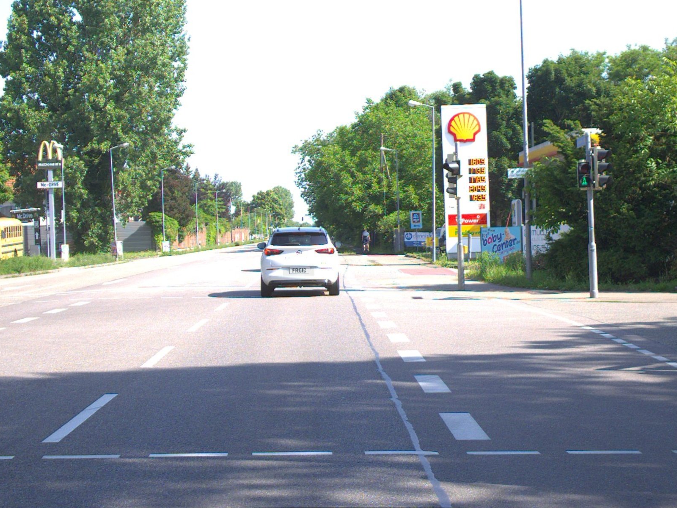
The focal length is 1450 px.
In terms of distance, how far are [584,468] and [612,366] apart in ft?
21.9

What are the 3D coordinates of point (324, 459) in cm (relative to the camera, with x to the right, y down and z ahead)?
(-9, 138, 982)

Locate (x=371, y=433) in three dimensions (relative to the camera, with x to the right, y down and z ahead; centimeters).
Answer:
(25, 134, 1092)

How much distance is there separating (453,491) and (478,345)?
10338 millimetres

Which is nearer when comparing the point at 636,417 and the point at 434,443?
the point at 434,443

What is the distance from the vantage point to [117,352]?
61.0 ft

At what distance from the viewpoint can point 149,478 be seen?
909cm

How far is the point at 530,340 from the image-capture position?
1918cm

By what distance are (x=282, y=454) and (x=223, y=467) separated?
0.63 meters

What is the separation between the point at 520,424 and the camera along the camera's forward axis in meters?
11.6

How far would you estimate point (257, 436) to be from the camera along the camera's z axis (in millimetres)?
11036

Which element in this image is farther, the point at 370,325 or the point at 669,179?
the point at 669,179

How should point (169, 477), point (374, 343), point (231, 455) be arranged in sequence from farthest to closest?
1. point (374, 343)
2. point (231, 455)
3. point (169, 477)

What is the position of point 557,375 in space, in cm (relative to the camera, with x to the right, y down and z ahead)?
(230, 126, 1519)

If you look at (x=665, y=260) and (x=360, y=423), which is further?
(x=665, y=260)

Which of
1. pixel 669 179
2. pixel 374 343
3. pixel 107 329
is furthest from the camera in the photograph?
pixel 669 179

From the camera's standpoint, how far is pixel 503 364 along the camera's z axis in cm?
1634

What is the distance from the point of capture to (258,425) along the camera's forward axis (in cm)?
1144

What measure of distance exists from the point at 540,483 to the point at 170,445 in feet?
9.65

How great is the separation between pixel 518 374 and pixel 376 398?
254 centimetres

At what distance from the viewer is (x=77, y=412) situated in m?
12.5

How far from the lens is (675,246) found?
1405 inches

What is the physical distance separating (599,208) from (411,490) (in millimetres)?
28402
